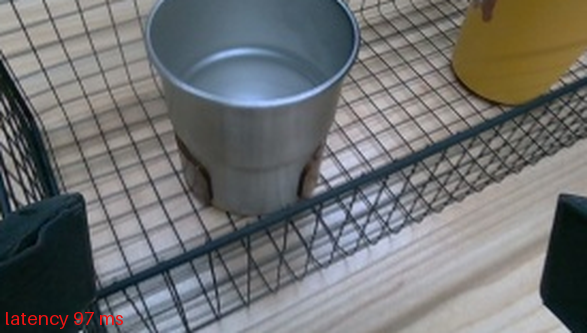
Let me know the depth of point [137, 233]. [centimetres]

21.1

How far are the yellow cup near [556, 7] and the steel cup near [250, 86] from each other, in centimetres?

14.6

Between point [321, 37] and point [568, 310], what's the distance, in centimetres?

15.1

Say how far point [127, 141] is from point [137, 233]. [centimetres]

5.5

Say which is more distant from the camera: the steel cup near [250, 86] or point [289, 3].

steel cup near [250, 86]

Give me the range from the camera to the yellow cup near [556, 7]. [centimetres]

21.8

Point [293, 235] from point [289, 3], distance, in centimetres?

10.5

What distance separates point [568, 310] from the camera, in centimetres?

8.1

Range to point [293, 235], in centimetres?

21.9

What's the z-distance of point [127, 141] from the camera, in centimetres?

24.0

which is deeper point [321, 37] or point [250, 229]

point [321, 37]

